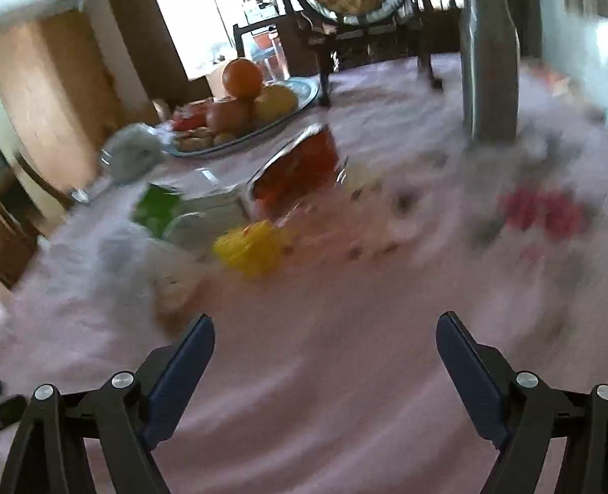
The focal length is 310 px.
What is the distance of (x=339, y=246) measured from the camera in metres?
0.20

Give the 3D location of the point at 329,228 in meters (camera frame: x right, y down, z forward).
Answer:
(0.018, -0.013, 0.214)

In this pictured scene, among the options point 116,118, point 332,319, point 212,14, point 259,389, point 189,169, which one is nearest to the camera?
point 259,389

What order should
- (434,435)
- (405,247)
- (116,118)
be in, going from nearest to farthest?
(434,435)
(405,247)
(116,118)

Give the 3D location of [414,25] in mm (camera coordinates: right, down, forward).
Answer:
(188, -392, 423)

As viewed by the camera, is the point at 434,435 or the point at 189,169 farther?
the point at 189,169

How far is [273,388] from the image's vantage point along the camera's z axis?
0.608 feet

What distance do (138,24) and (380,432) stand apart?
2.72 meters

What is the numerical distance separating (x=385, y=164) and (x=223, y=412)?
0.28 m

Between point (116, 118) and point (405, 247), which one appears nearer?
point (405, 247)

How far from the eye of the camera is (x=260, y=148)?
0.45 m

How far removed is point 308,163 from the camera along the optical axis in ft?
0.98

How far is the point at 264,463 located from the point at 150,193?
0.871ft

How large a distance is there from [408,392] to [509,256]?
126mm

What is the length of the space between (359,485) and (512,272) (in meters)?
0.17

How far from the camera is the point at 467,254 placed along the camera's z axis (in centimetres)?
21.1

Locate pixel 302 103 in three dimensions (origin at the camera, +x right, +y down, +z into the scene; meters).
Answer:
(-0.006, -0.252, 0.508)

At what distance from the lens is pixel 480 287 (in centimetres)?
18.9

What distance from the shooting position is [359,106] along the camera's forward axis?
0.47 m

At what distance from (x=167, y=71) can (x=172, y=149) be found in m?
2.06

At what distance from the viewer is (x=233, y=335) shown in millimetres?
225

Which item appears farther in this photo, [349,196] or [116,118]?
[116,118]

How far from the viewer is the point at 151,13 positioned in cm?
164.2
